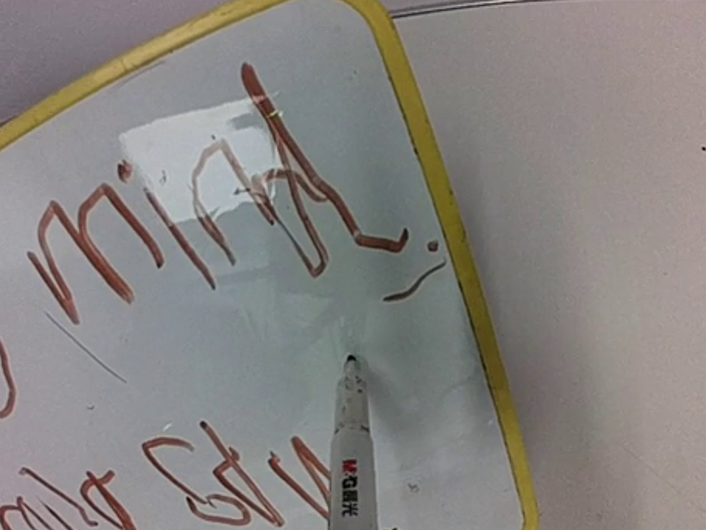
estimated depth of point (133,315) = 0.148 metres.
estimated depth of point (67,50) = 0.591 metres.
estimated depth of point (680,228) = 0.258 metres.
